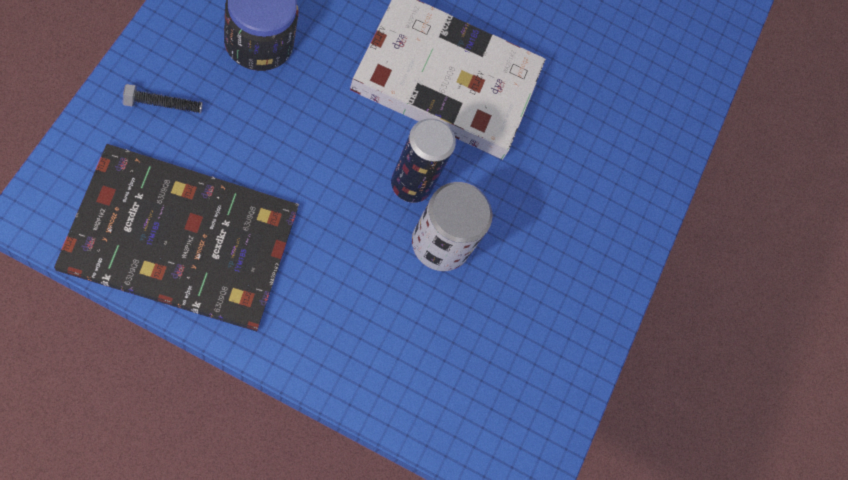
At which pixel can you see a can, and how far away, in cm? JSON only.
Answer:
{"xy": [422, 160], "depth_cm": 114.2}

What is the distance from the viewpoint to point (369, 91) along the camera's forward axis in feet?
4.197

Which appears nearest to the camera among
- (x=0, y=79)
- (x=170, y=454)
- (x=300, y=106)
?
(x=300, y=106)

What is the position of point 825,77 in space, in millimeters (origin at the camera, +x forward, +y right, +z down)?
(2305, 910, -368)

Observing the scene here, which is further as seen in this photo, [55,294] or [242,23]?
[55,294]

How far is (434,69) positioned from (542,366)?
0.398 m

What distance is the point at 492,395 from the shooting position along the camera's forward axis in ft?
3.918

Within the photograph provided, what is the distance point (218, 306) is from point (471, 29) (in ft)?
1.608

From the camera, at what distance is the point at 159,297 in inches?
44.93

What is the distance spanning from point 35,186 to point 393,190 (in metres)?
0.418

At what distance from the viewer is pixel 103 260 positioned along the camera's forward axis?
1.143 m

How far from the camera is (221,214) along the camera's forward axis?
1189mm

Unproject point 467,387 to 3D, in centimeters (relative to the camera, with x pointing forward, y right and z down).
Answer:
(119.1, 5.1, 17.3)

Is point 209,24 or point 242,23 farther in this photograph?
point 209,24

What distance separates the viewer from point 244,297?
3.807 ft

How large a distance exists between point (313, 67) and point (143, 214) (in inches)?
11.48

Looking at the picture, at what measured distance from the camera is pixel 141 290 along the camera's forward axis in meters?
1.140

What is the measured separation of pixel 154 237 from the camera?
1164mm
